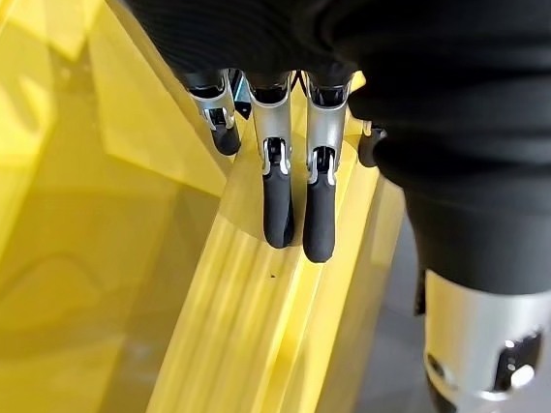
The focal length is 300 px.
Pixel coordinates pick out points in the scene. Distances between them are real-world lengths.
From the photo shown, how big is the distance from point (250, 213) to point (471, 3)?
10.9cm

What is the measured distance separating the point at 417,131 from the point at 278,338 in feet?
0.35

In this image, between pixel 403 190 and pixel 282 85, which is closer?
pixel 403 190

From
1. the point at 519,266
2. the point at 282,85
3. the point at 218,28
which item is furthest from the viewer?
the point at 282,85

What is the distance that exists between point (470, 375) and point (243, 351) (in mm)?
90

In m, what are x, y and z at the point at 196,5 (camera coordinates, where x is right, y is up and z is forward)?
(-0.018, 0.045, 0.071)

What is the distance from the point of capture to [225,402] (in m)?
0.13

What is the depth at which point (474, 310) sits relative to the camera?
60mm

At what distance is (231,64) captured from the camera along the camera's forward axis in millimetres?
89

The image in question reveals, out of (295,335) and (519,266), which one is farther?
(295,335)

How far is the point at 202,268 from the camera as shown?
0.14 m

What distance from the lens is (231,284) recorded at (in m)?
0.13

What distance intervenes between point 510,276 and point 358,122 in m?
0.11

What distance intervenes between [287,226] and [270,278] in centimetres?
2.4

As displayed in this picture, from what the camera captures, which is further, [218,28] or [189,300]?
[189,300]

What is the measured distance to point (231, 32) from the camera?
76 millimetres

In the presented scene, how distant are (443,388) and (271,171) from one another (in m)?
0.09

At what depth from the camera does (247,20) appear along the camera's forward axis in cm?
7.1

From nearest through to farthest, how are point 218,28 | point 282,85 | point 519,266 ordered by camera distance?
point 519,266 < point 218,28 < point 282,85

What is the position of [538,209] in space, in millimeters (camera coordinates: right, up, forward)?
(43, 0, 47)

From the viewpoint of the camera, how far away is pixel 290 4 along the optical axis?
6.1cm

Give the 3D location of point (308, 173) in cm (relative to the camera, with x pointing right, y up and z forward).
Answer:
(1.4, 1.4, 12.6)

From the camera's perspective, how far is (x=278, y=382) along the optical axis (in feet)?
0.42
